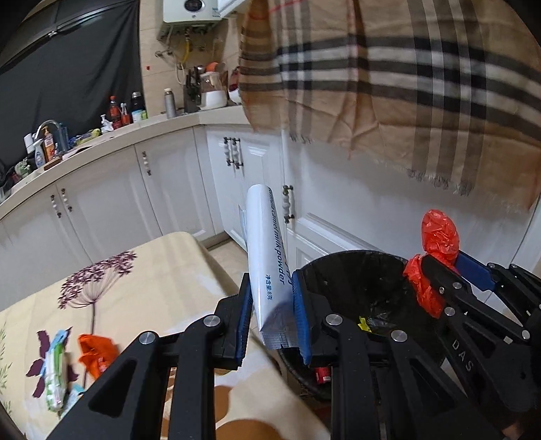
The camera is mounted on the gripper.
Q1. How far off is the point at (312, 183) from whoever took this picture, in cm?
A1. ~52.7 cm

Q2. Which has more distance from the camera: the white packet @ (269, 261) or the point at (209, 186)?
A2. the point at (209, 186)

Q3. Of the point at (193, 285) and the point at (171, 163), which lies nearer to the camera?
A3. the point at (193, 285)

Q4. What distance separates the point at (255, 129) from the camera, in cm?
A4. ~46.0 cm

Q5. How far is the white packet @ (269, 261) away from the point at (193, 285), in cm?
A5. ~16.3 cm

